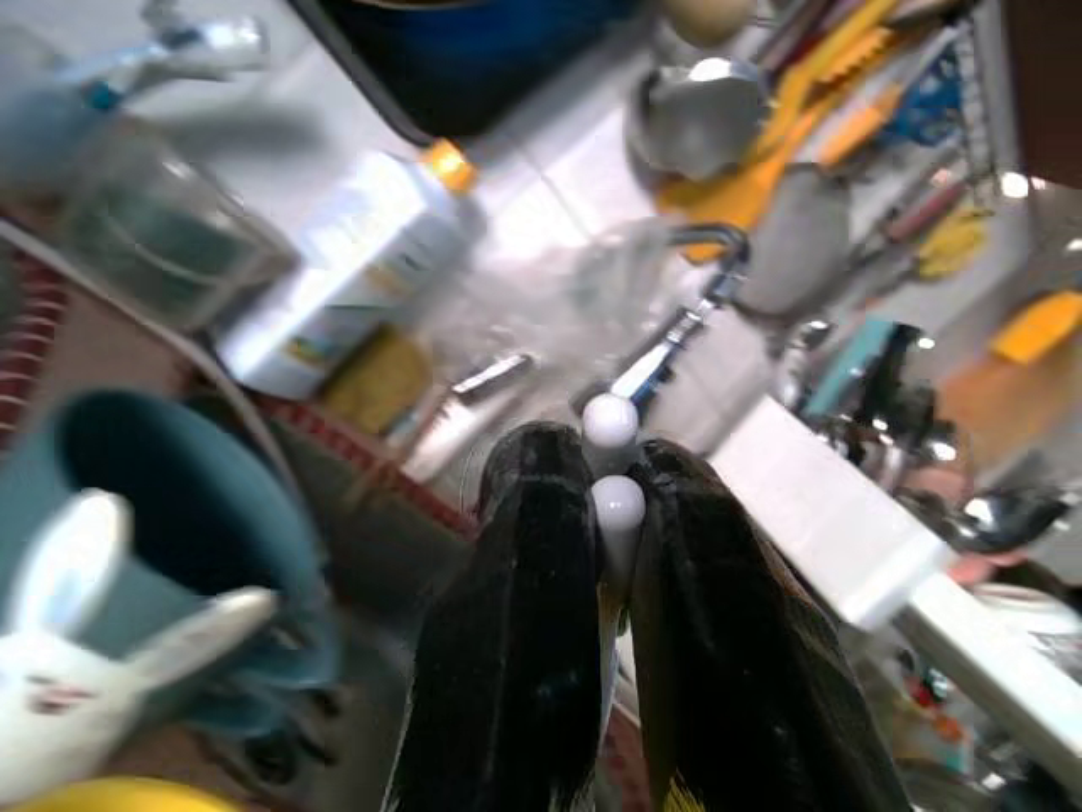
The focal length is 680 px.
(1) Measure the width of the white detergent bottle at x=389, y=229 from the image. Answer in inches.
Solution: approximately 3.5 in
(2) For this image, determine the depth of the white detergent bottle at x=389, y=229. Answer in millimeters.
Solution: approximately 468 mm
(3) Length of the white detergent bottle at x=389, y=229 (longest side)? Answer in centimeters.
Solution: approximately 22.7 cm
